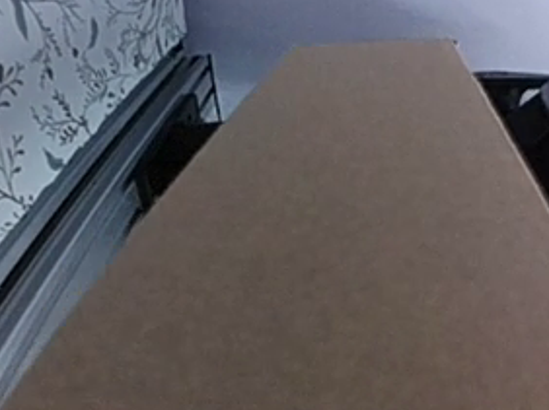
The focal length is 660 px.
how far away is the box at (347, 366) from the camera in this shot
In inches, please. 2.0in
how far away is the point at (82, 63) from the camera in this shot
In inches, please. 17.8in
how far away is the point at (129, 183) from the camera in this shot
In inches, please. 20.9in
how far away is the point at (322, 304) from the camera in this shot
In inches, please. 2.3in
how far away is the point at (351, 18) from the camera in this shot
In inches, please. 29.3in
